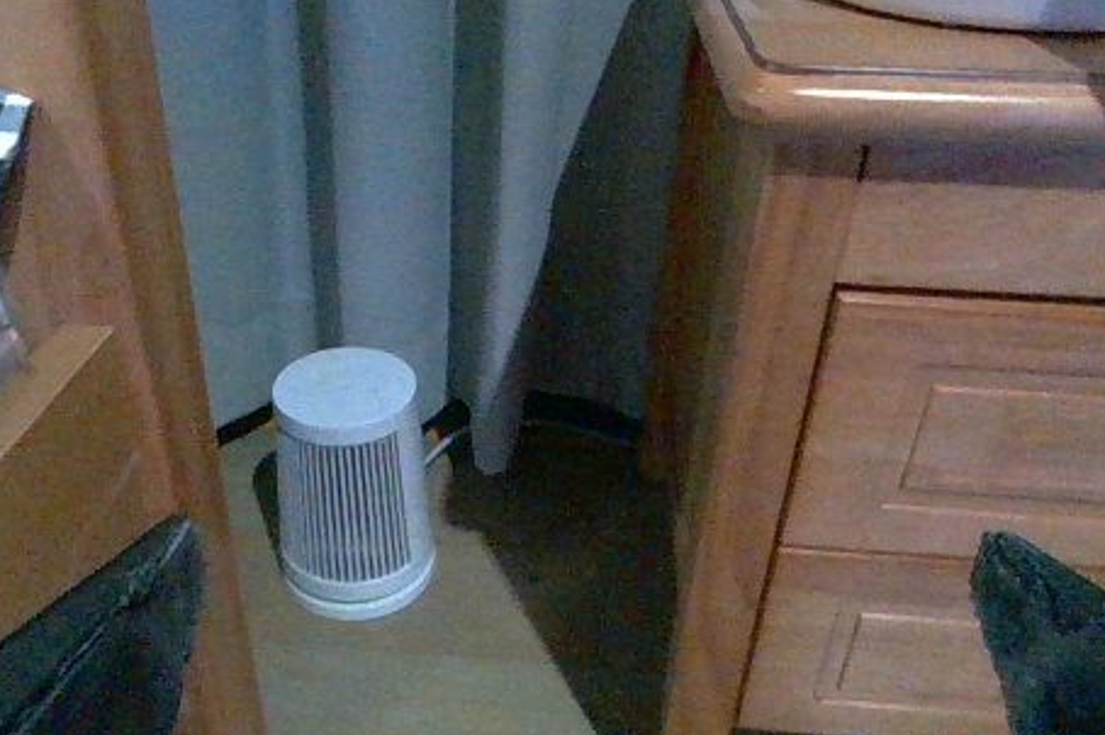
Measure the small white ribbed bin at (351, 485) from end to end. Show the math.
Real span: about 21.9 cm
Endpoints: (350, 348), (359, 618)
Span in pixels = sqrt((359 - 350)^2 + (618 - 348)^2) = 270 px
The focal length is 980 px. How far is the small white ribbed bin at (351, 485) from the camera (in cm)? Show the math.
Distance from the camera = focal length * real span / span in pixels = 980 * 21.9 / 270 = 79.5 cm
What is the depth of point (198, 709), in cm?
49.7
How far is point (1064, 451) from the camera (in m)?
0.431
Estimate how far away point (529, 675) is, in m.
0.752
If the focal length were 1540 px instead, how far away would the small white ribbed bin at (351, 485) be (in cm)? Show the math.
Distance from the camera = focal length * real span / span in pixels = 1540 * 21.9 / 270 = 124.9 cm
